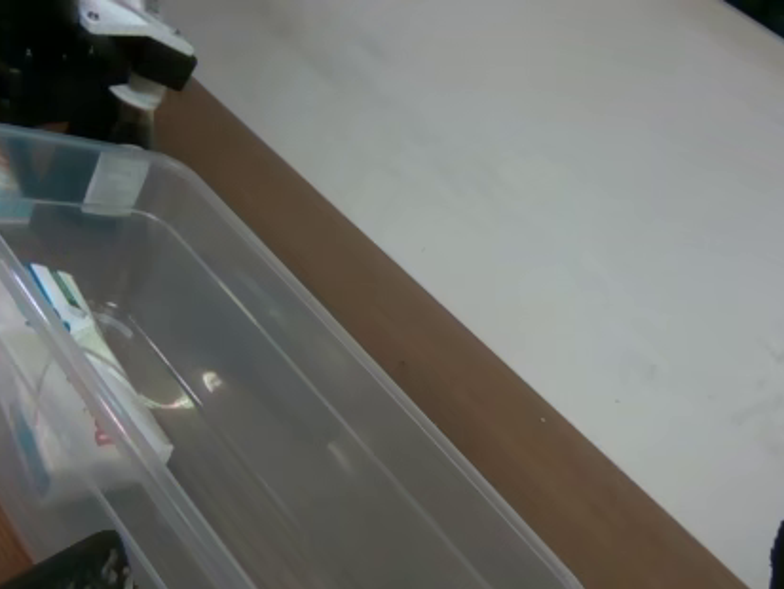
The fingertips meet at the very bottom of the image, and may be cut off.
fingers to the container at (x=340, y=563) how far Distance is 23.9 centimeters.
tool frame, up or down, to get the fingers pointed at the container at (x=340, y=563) You'd move down.
